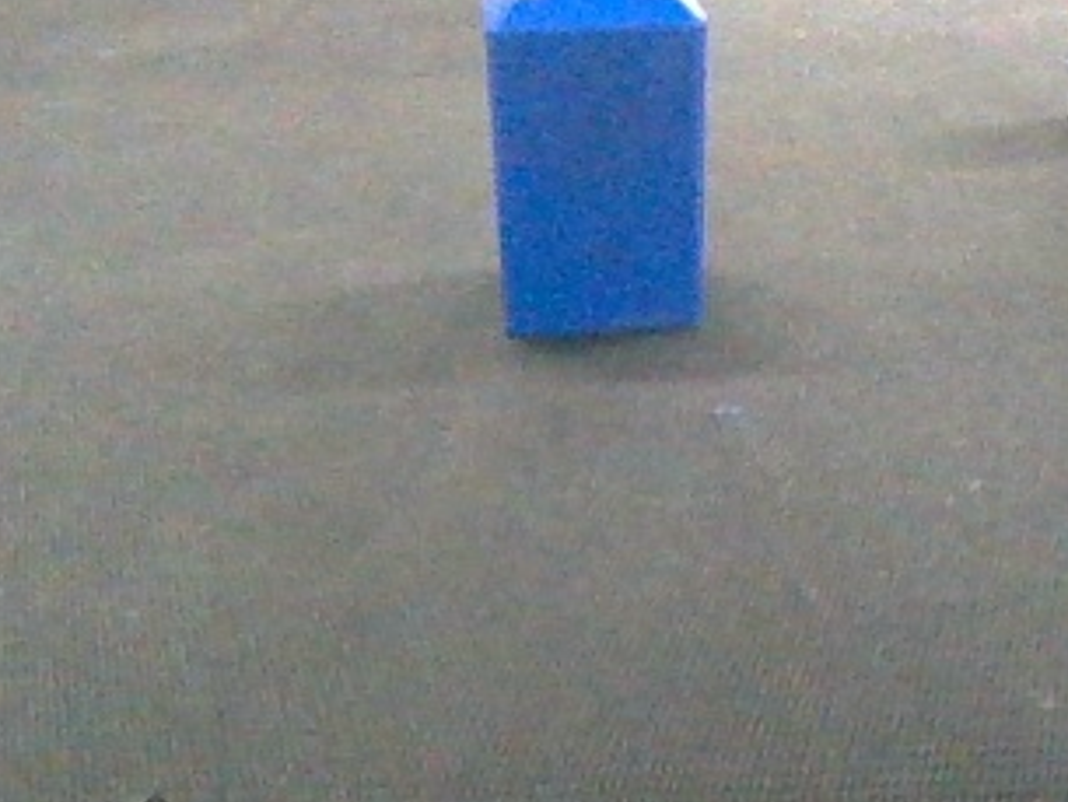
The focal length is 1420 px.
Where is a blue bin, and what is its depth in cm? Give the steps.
Position in the image: (590, 29)
Edges: (491, 117), (705, 117)
Size in pixels = 705 - 491 = 214 px
True size ~ 4.5 cm
Depth = focal length * true size / size in pixels = 1420 * 4.5 / 214 = 29.9 cm
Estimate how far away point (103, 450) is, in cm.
28.4
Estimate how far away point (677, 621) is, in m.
0.23
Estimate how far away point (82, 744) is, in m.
0.21
